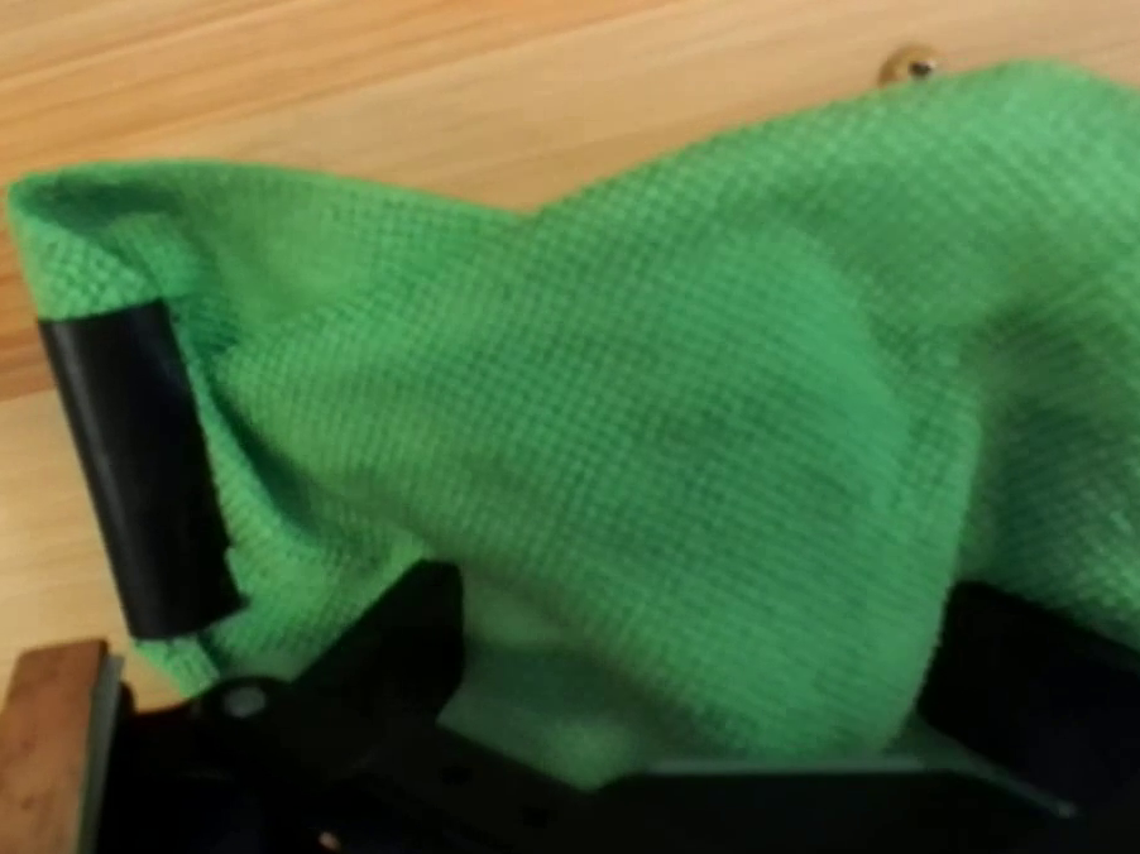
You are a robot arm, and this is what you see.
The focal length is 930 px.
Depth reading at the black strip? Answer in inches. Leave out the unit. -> 5.6
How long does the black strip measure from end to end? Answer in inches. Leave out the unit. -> 2.0
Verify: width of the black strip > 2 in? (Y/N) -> N
